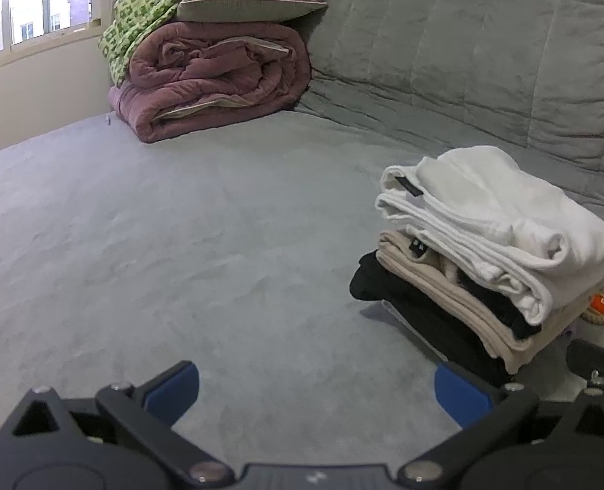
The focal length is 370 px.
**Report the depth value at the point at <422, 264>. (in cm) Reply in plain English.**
The point at <422, 264> sits 26.1 centimetres from the camera.

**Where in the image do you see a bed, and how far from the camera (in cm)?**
<172, 237>, 44.4 centimetres

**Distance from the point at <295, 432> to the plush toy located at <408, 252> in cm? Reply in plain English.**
There isn't a plush toy in this view.

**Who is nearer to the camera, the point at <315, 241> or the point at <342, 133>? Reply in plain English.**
The point at <315, 241> and the point at <342, 133> differ in depth, and the closer of them is the point at <315, 241>.

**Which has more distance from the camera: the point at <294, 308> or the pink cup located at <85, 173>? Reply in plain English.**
No pink cup in view, so I can't say.

